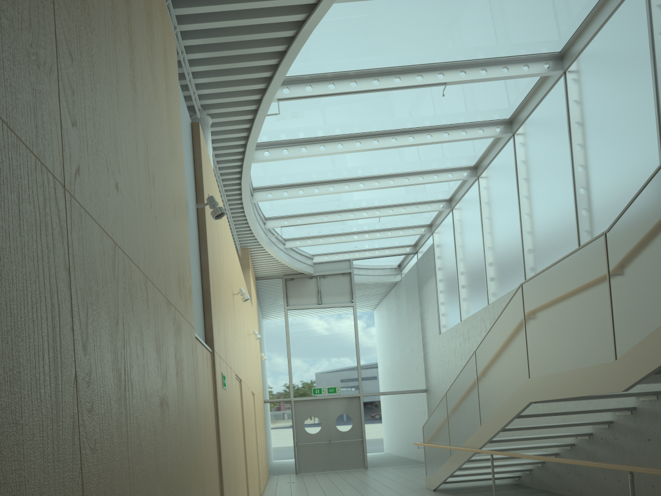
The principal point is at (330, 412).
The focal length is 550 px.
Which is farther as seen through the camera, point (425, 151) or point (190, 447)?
point (425, 151)

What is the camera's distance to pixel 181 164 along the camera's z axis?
12.2 ft

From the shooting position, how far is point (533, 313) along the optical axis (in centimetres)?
555

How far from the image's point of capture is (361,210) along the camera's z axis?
1247cm

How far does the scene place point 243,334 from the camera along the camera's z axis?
8.89m

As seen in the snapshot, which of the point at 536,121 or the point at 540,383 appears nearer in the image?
the point at 540,383

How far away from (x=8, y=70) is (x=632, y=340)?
4.05 meters

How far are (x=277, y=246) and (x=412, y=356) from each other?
16.7 feet

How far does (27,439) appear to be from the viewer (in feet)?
4.11

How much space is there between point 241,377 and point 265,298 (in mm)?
8310

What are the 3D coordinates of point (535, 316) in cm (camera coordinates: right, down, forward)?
(206, -96, 551)

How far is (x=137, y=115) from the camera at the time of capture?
8.35 feet

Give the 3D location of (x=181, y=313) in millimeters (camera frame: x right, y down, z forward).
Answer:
(-910, -603, 3354)

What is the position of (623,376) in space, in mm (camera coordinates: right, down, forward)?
(2204, -271, 4120)

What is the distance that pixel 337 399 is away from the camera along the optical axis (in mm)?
15775

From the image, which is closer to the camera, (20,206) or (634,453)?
(20,206)

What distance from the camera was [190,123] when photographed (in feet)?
16.0

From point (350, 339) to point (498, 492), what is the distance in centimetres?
784

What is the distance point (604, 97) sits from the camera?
22.0 ft

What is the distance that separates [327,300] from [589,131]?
31.0 feet

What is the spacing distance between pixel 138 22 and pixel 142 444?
2.12 meters

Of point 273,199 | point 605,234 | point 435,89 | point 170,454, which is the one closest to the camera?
point 170,454

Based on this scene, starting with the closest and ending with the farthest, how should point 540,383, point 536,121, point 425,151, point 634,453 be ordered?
point 540,383 → point 634,453 → point 536,121 → point 425,151
